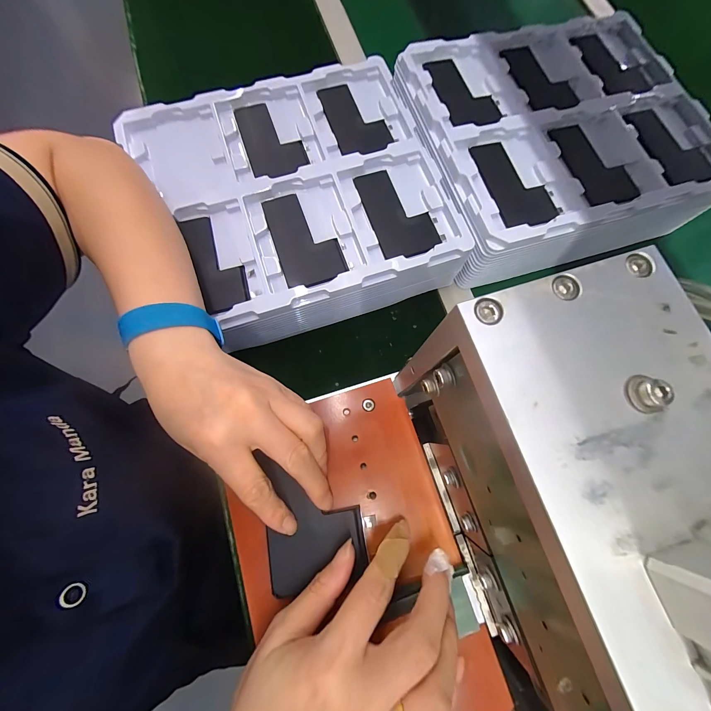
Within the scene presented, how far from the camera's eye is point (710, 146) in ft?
1.138

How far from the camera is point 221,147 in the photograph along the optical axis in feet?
1.109

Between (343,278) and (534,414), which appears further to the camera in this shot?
(343,278)

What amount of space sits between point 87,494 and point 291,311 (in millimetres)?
196

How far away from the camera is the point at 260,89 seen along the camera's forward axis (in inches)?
13.90

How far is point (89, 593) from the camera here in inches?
7.11

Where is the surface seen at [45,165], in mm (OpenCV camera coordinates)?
(-226, -139, 223)

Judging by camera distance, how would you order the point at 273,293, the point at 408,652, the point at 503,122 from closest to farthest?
the point at 408,652, the point at 273,293, the point at 503,122

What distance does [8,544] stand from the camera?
0.510 feet

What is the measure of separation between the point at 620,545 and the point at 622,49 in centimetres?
60.4

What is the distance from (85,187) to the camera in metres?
0.227

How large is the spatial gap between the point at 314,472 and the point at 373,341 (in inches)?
7.74

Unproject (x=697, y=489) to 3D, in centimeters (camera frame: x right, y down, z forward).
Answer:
(10.2, 4.0, 9.1)

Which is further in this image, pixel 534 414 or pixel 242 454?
pixel 242 454

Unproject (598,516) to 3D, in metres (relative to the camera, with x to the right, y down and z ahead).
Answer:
(0.070, 0.046, 0.088)

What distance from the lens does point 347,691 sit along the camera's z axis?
0.463ft

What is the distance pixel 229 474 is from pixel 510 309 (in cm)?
16.3

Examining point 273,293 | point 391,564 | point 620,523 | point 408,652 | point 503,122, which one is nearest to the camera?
point 620,523

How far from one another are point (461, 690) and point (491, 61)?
60.9cm

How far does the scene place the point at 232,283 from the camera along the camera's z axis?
11.76 inches

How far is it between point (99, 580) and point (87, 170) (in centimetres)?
28.6

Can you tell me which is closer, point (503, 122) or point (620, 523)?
point (620, 523)

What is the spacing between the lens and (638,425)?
0.095m
